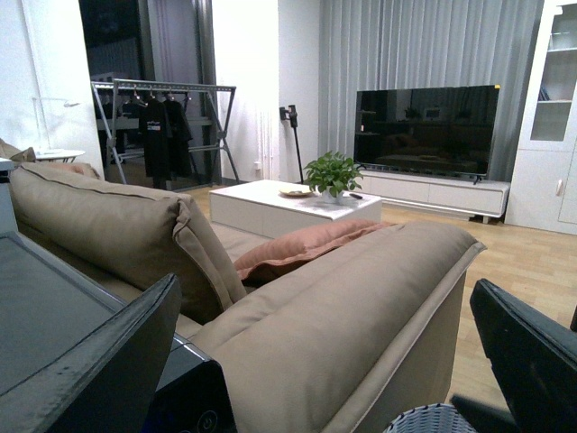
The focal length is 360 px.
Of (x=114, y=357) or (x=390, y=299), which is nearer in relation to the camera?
(x=114, y=357)

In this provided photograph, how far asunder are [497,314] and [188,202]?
1.894ft

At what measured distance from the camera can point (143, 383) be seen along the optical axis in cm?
8.1

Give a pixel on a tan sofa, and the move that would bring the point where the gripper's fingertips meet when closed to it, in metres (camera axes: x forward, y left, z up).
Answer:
[343,306], offset (0.475, -0.078, -0.117)

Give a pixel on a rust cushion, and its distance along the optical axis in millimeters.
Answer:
(297, 248), 1018 millimeters

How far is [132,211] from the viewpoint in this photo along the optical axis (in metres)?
0.65

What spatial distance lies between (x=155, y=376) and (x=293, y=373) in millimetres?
378

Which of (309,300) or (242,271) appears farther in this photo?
(242,271)

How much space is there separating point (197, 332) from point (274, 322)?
0.12 m

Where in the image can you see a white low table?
[288, 203]

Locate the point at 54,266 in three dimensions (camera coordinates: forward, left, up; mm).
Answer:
(449, 294, -56)

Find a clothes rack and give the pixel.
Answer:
(162, 126)

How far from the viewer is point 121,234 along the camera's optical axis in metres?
0.65

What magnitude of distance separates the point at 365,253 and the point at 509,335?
730mm

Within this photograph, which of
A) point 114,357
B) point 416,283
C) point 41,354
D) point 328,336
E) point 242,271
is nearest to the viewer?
point 114,357

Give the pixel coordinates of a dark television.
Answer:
[423,132]

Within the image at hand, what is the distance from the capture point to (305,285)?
0.68 metres

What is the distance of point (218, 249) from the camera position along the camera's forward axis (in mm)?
707

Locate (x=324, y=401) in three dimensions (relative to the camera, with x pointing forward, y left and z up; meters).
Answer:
(0.430, -0.043, -0.216)

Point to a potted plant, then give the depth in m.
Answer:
(331, 173), 2.497 m

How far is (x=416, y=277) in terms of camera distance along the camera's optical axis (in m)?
0.73

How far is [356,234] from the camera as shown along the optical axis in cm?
108.3

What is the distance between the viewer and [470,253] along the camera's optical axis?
3.154 ft
